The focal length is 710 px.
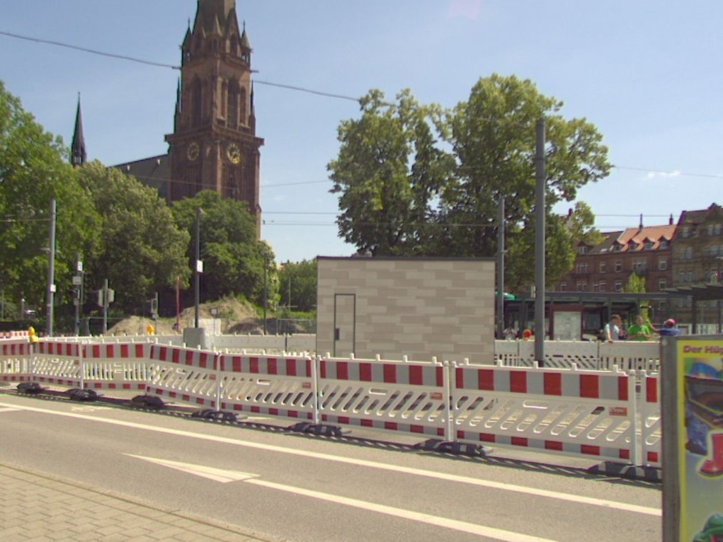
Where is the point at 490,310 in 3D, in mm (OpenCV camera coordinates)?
(2607, 812, 14752)

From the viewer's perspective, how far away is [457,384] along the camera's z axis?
8.74 m

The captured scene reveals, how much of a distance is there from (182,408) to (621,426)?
8.22 m

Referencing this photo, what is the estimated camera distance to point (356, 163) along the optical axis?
59519 millimetres

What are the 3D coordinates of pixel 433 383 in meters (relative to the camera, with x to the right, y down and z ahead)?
(0.89, 1.38, 8.95)

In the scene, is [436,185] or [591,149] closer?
[591,149]

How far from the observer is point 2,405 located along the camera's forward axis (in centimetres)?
1249

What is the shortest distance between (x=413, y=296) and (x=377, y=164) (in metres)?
43.4

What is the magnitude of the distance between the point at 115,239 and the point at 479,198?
31.3 m

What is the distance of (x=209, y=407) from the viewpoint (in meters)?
11.5

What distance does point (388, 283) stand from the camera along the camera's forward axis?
1480 centimetres

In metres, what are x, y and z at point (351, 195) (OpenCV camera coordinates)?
(-0.84, -5.45, 53.38)

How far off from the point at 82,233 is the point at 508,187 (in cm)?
3325

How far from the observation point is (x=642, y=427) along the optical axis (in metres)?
12.7

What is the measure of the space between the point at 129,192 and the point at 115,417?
54963mm

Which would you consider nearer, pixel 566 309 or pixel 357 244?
pixel 566 309

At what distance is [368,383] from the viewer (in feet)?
31.7

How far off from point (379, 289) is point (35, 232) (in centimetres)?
4703

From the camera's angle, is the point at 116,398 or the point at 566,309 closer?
the point at 116,398

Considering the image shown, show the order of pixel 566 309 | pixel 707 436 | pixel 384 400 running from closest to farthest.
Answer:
pixel 707 436 < pixel 384 400 < pixel 566 309

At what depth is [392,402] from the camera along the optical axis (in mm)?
14523

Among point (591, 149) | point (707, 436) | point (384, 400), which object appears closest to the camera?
point (707, 436)

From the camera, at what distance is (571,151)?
175ft
